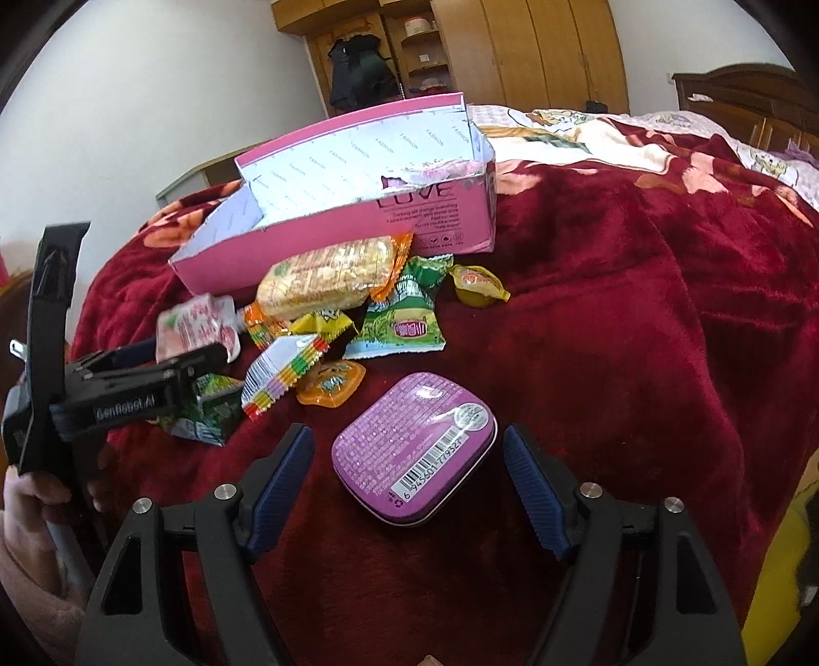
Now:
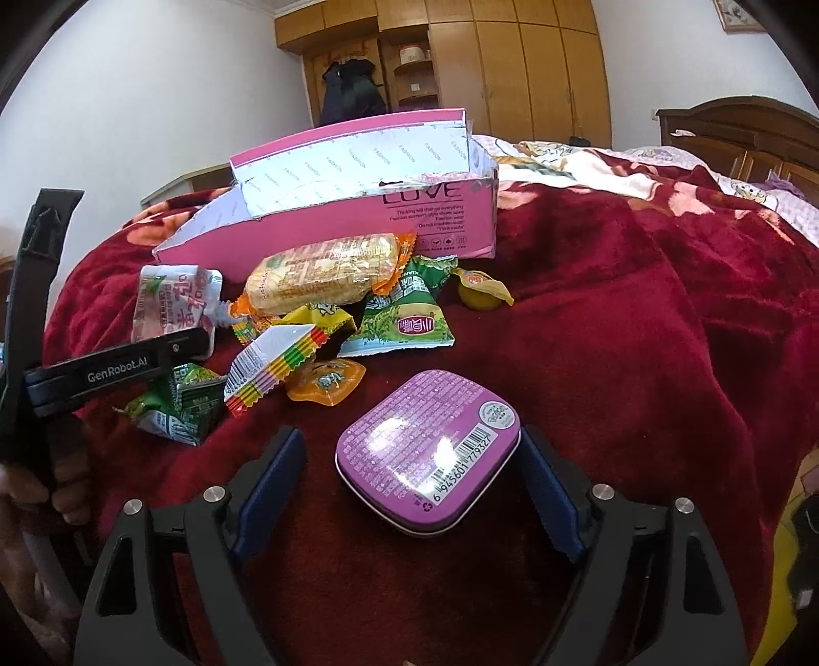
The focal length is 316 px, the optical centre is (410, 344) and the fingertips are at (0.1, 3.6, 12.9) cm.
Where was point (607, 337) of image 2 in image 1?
[597, 338]
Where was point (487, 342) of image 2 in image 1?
[477, 342]
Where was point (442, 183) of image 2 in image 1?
[435, 183]
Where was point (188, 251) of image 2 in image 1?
[202, 261]
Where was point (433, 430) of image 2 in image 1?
[410, 434]
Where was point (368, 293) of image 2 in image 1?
[367, 298]
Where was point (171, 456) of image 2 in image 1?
[199, 456]
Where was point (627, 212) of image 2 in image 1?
[632, 198]
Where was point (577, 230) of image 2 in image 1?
[578, 218]
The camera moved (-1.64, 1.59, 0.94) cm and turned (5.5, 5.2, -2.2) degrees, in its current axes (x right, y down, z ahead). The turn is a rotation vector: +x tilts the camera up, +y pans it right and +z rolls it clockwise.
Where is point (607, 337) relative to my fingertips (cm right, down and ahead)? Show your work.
Same point in image 1: (597, 338)
Lens distortion: too large to triangulate
Estimated depth ≈ 11.6 cm
Right of the camera ≈ 8.4 cm
Down from the camera ≈ -0.3 cm
Offset = (right, down, depth) − fingertips = (8.4, -0.3, 11.6) − (0.1, 3.6, 12.9) = (8.3, -3.9, -1.3) cm
Between the fingers? no
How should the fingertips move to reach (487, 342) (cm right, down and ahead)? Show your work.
Same point in image 1: (477, 342)
Lens distortion: small
Without the rotation = (477, 342) rotated by (-5.5, -5.2, 2.2) degrees = (447, 374)
Shift in x = 447 − 487 = -40 px
Pixels from centre = 447 − 410 = 37 px
Depth = (focal length × move right − pixels from centre × move ahead) / shift = (316 × (-1.64) − 37 × 0.94) / (-40) = (-518.24 − 34.78) / (-40) = -553.02 / (-40) = 13.8 cm
Right of the camera = (x − centre x) × depth / focal length = (487 − 410) × 13.8 / 316 = 3.4 cm
Down from the camera = (y − centre y) × depth / focal length = (342 − 344) × 13.8 / 316 = -0.1 cm
Offset = (right, down, depth) − fingertips = (3.4, -0.1, 13.8) − (0.1, 3.6, 12.9) = (3.3, -3.7, 0.9) cm
Between the fingers? no
